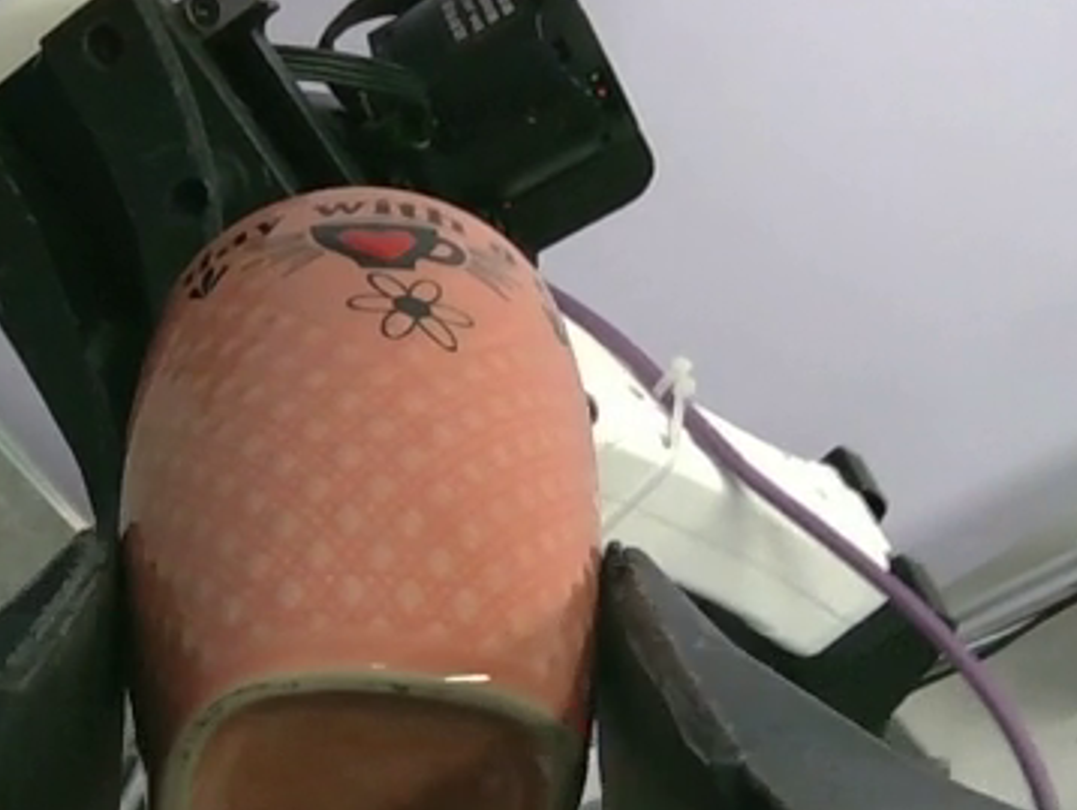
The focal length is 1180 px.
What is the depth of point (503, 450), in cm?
13.4
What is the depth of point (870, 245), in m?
0.767
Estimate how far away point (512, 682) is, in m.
0.118
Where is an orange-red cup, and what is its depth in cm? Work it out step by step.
Location: (362, 516)
Edges: (127, 567), (594, 567)
Size in pixels = 594 - 127 = 467 px
Real size ≈ 5.2 cm
Distance from the camera = focal length * real size / size in pixels = 1180 * 5.2 / 467 = 13.1 cm
